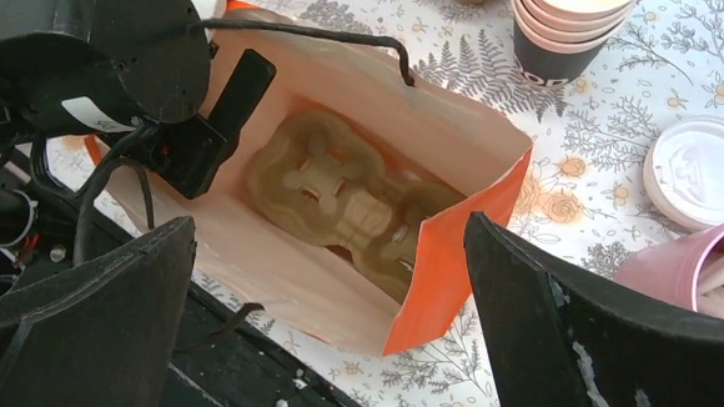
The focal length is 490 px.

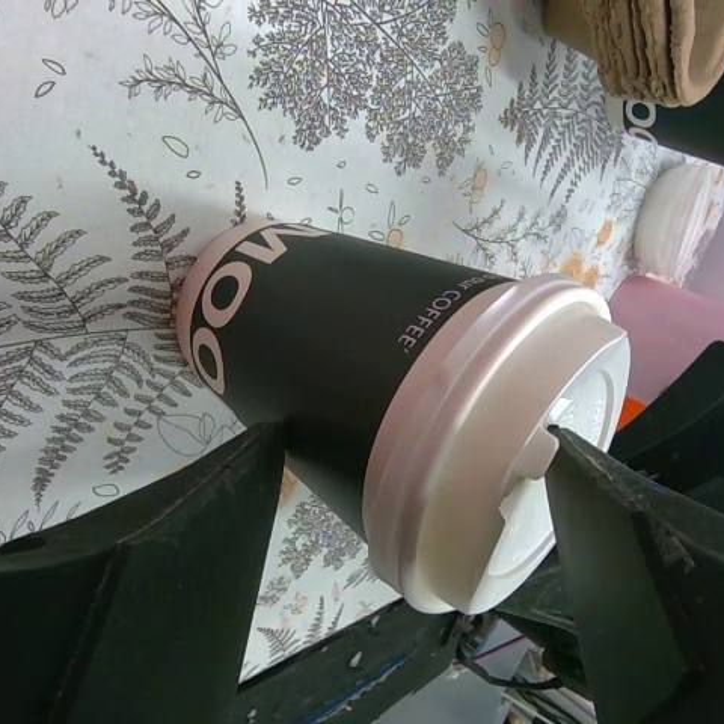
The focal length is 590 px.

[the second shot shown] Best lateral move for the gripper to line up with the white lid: right.
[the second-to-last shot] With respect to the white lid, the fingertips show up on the left side of the frame.
